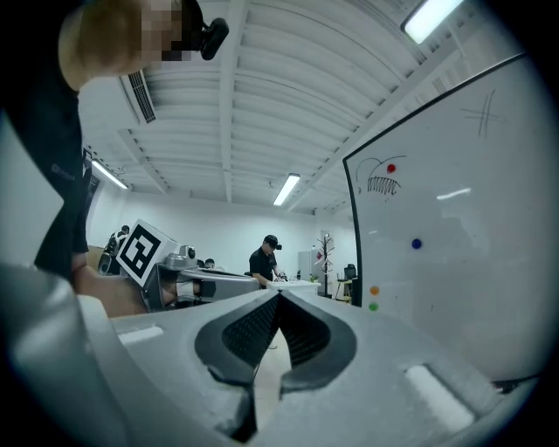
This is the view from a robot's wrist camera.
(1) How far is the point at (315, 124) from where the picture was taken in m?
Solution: 1.51
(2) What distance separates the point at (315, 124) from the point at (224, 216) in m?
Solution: 2.98
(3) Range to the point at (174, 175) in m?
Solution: 2.48
